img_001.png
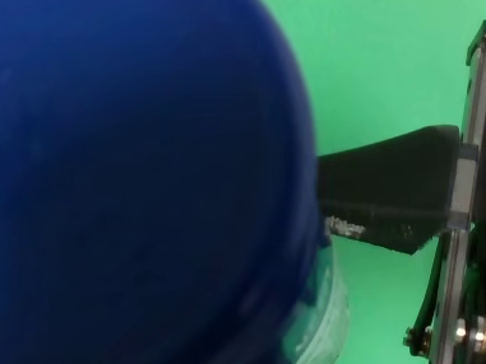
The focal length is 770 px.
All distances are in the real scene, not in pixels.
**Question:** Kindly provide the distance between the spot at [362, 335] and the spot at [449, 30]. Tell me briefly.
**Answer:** Close to 0.224 metres.

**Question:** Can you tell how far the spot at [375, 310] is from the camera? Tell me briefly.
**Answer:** 0.466 metres.

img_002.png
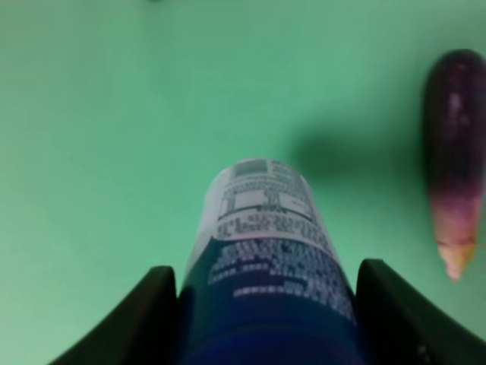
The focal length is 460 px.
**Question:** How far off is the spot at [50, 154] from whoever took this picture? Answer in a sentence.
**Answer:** It's roughly 0.324 metres from the lens.

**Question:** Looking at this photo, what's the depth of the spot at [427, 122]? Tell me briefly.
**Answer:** 0.345 metres or so.

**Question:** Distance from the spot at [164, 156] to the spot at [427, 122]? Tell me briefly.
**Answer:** Straight line: 0.195 metres.

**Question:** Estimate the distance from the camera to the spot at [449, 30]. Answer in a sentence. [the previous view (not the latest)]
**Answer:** The spot at [449, 30] sits about 0.539 metres away.

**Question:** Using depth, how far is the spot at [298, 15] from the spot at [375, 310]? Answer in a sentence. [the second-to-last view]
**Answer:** That's roughly 0.184 metres.

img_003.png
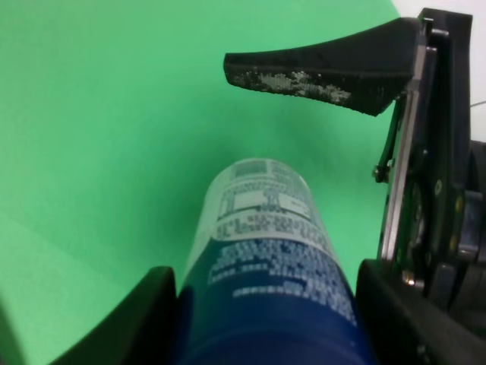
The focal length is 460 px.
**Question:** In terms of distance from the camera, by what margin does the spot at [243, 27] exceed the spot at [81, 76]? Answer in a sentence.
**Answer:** That's about 0.075 metres.

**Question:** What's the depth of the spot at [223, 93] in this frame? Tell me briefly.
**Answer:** Around 0.412 metres.

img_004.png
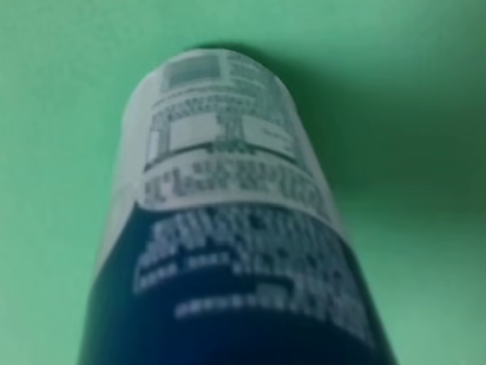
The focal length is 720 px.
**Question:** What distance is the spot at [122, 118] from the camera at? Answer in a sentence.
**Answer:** The spot at [122, 118] sits about 0.210 metres away.

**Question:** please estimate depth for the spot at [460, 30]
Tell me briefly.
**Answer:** Approximately 0.215 metres.

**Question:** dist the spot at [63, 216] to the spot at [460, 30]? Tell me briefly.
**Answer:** About 0.132 metres.

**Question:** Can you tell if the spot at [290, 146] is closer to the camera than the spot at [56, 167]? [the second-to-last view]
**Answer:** no

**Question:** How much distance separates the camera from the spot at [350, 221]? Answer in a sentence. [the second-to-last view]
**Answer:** It's roughly 0.469 metres from the lens.

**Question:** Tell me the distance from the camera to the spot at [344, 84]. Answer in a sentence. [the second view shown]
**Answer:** The depth is 0.339 metres.

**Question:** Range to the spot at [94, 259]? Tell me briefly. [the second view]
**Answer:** Estimated at 0.337 metres.

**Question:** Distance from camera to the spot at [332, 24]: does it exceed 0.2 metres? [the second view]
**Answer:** yes

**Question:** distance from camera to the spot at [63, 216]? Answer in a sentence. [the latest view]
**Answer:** I'd say 0.221 metres.

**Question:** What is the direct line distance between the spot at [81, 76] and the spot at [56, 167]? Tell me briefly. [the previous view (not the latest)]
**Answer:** Looks like 0.072 metres.

